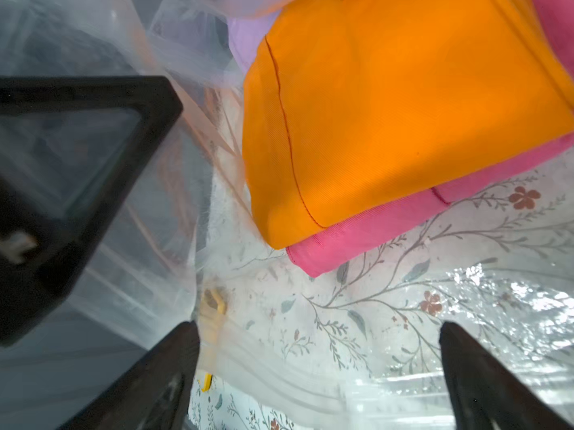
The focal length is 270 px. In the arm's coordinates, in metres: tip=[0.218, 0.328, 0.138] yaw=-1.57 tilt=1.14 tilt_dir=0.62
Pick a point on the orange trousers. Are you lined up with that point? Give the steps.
Orange trousers: pixel (385, 113)
Going straight down, the gripper lands at: (482, 321)
Gap right in the picture ≈ 0.002 m
Gap up in the picture ≈ 0.105 m
Picture right, in the arm's axes = (cos(yaw), sin(yaw)) = (cos(-1.57), sin(-1.57)) = (0.001, -1.000)
Picture up, in the arm's axes = (-sin(yaw), cos(yaw)) = (1.000, 0.001)
Move = gap right · picture right + gap up · picture up = 0.002 · (0.001, -1.000) + 0.105 · (1.000, 0.001) = (0.105, -0.002) m
New position = tip + move = (0.218, 0.328) + (0.105, -0.002) = (0.323, 0.326) m
Distance to move = √(0.105² + (-0.002)²) = 0.105 m
Lined up (within 0.02 m)? 0.105 ≥ 0.02, so no
